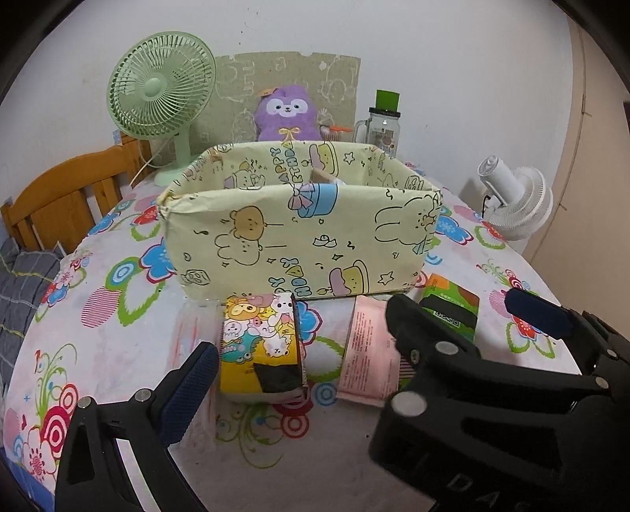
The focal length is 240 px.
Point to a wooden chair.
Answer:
(66, 196)

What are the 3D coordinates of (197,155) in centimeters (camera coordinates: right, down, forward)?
(-29.0, -29.0, 48.5)

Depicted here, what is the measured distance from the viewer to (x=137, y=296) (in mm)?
189

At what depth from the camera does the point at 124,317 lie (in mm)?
169

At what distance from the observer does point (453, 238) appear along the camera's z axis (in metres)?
0.291

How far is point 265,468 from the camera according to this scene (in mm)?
103

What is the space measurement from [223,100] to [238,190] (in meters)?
0.538

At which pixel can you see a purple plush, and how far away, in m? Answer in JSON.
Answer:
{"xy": [287, 114], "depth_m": 0.426}

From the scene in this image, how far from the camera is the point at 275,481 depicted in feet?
0.319

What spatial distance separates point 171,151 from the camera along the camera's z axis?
1.632 ft

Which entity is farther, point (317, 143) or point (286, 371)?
point (317, 143)

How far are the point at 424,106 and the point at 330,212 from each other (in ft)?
2.170

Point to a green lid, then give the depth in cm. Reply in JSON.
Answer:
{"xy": [388, 101], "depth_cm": 40.7}

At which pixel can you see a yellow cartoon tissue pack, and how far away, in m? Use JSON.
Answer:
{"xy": [259, 347], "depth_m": 0.138}

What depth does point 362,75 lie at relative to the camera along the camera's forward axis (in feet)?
1.504

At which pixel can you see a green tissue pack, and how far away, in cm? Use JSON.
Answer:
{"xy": [452, 310], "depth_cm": 16.3}

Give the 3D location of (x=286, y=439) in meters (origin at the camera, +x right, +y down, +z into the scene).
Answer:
(-0.018, 0.096, 0.118)

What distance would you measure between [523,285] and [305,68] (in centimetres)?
62.9

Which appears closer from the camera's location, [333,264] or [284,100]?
[333,264]

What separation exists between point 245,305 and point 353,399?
9.5 cm

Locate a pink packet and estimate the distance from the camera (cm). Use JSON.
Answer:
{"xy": [370, 354], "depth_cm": 15.4}

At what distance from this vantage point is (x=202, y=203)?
0.402 feet

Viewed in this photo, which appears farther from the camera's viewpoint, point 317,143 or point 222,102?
point 222,102
